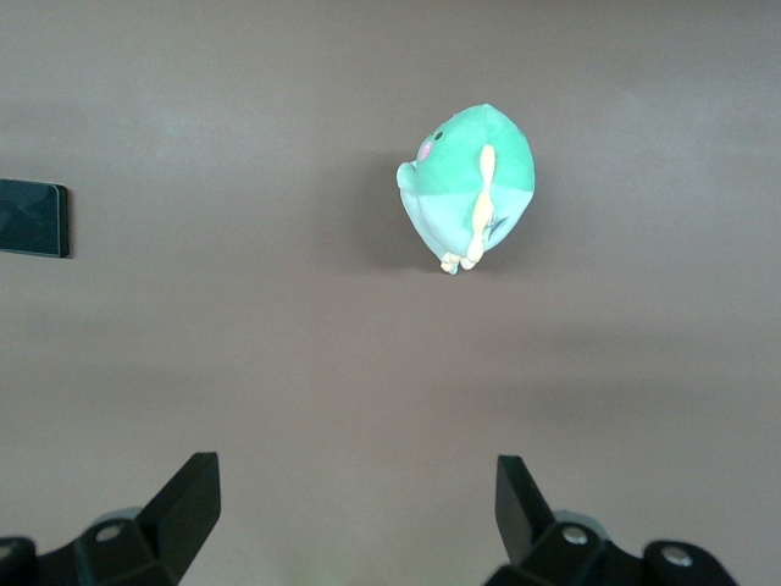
Query: How far must the jaws travel forward to reach the level of the plush at (467, 186)? A rough figure will do.
Result: The remaining forward travel before the fingers are even with the plush at (467, 186) is 23 centimetres.
Query: in my own camera frame should I move up or down so I'm pointing straight at the plush at (467, 186)
Result: Per the wrist feed, pointing the jaws at the plush at (467, 186) needs a move up.
Query: The plush at (467, 186) sideways from the fingers: how far? A rough figure will do.
Result: The sideways correction needed to align the end effector with the plush at (467, 186) is 7 centimetres to the right.
